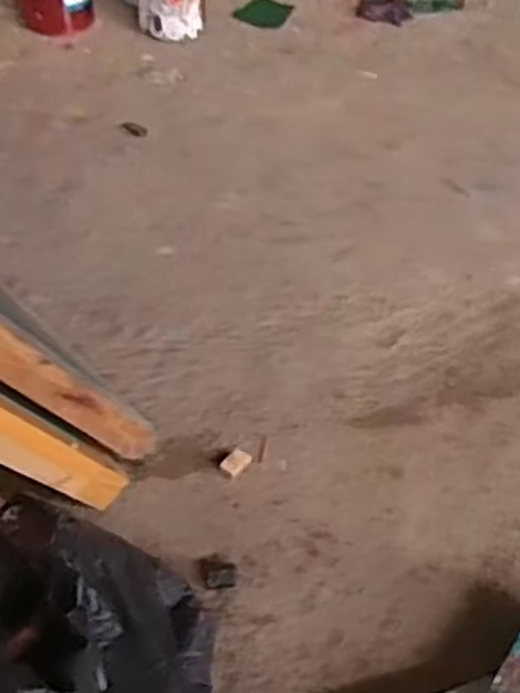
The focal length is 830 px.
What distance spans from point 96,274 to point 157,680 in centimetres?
50.9

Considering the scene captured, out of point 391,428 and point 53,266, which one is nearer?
point 391,428

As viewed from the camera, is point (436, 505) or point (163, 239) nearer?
point (436, 505)

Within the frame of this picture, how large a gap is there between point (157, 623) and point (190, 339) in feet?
1.187

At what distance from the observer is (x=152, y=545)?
29.82 inches

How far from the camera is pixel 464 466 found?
800 mm

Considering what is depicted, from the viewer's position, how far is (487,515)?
76.4 centimetres

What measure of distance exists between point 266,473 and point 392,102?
0.638 metres

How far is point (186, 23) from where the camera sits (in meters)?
1.296

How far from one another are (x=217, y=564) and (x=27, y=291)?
40.4 centimetres

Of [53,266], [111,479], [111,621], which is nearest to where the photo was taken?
[111,621]

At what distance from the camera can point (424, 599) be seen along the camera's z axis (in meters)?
0.718

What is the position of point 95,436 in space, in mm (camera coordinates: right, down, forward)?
(-138, 80, 750)

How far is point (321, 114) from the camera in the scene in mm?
1177

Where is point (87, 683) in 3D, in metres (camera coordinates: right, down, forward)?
(-0.111, 0.226, 0.565)

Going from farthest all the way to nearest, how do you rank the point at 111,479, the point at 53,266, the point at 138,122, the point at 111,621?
1. the point at 138,122
2. the point at 53,266
3. the point at 111,479
4. the point at 111,621

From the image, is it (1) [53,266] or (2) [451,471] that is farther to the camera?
(1) [53,266]

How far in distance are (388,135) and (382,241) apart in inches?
7.70

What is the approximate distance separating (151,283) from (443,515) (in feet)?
1.393

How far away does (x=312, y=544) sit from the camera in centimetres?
76.3

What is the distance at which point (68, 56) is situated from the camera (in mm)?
1297

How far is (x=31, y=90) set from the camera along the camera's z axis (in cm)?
123.5

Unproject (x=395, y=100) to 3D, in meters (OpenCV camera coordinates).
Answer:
(0.200, -0.354, 1.203)
